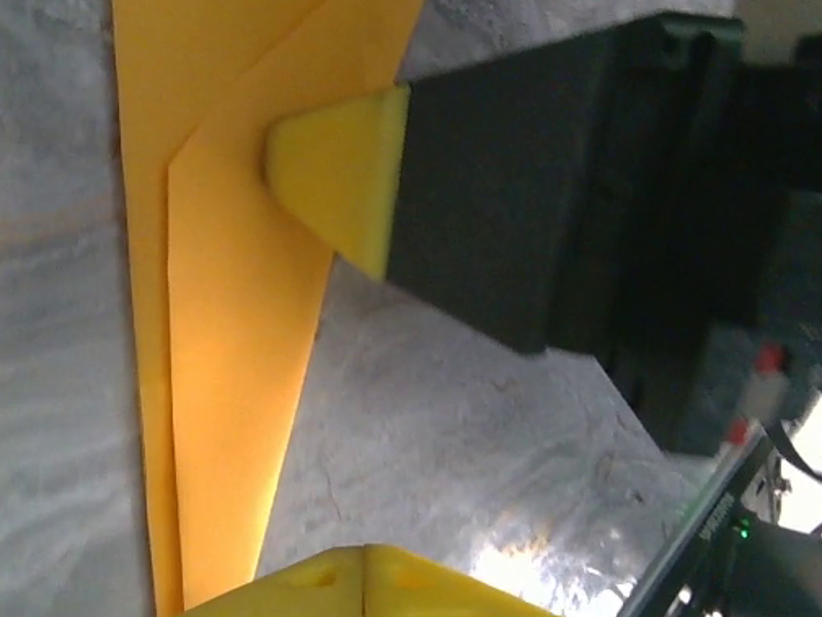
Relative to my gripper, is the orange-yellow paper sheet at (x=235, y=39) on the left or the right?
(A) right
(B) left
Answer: B
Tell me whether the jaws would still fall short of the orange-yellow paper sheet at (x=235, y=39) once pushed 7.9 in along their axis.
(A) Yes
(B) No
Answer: B
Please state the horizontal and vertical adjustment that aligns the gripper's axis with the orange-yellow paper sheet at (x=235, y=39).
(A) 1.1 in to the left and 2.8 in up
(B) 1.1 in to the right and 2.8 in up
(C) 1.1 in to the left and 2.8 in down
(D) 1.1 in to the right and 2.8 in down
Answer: A
